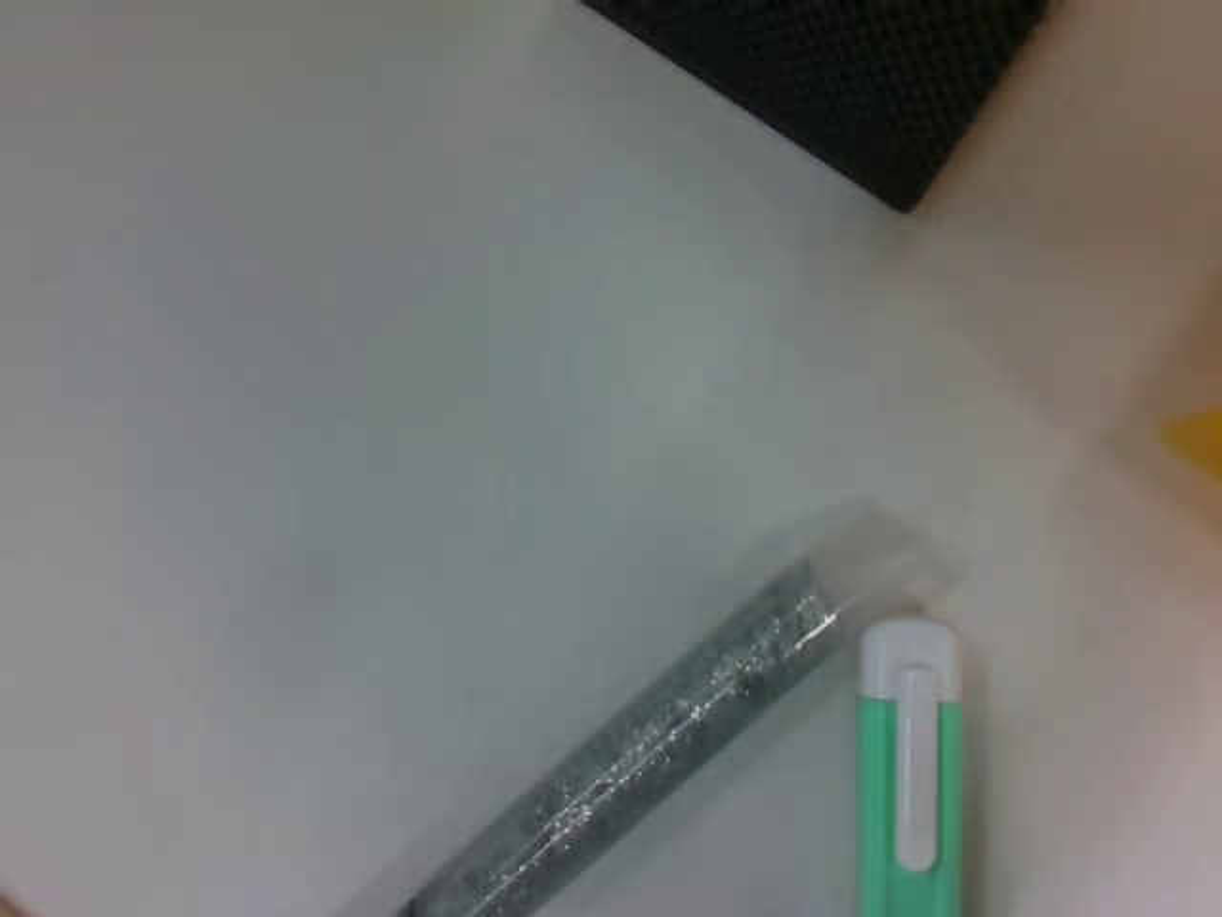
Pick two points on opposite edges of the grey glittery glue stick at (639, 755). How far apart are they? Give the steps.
Real span ~ 1.5 cm
Edges: (609, 720), (671, 792)
Span in pixels = sqrt((671 - 609)**2 + (792 - 720)**2) = 95 px
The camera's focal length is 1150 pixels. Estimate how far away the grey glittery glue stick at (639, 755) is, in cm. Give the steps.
Depth = focal length * real span / span in pixels = 1150 * 1.5 / 95 = 18.2 cm
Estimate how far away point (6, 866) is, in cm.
19.4
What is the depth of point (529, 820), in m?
0.19
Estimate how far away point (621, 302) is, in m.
0.20
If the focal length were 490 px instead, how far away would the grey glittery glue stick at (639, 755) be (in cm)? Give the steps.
Depth = focal length * real span / span in pixels = 490 * 1.5 / 95 = 7.7 cm
